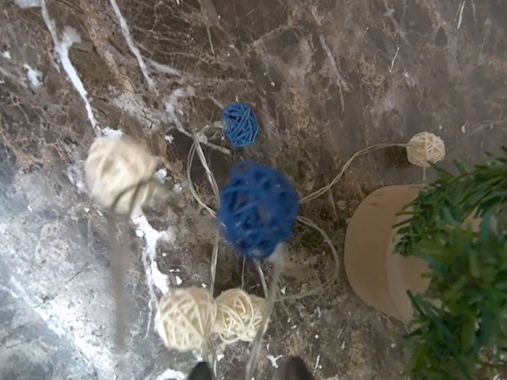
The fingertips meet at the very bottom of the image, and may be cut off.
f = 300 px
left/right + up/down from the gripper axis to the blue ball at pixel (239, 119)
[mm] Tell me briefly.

9 millimetres left and 43 millimetres up, roughly.

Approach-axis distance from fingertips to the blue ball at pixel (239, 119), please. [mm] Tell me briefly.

Around 165 millimetres forward.

